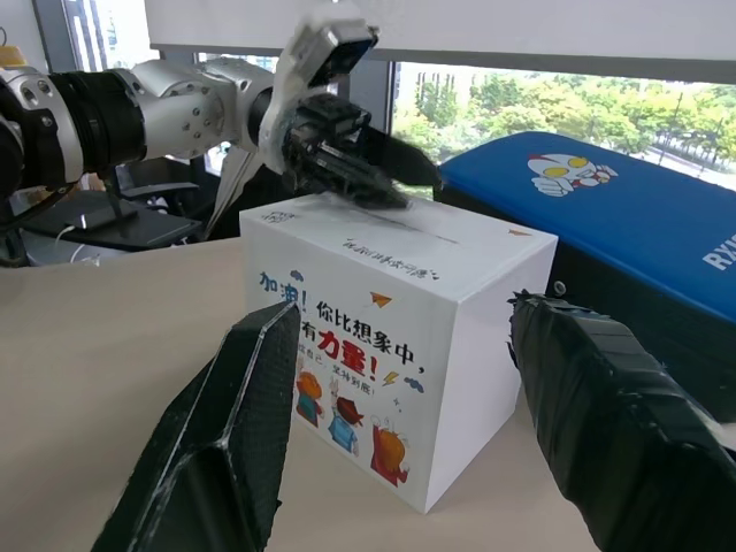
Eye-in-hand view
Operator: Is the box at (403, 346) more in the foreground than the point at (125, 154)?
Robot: Yes
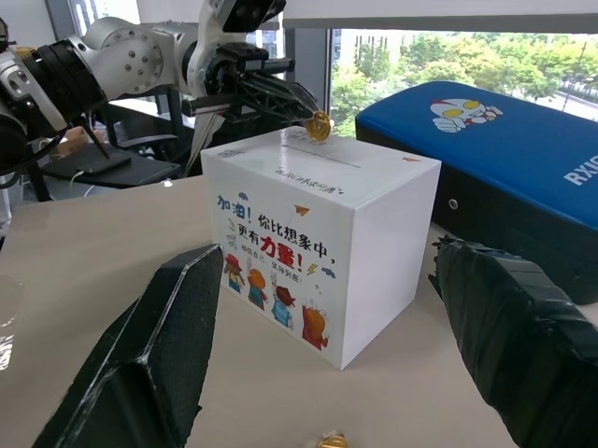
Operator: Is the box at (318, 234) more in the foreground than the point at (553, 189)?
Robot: Yes
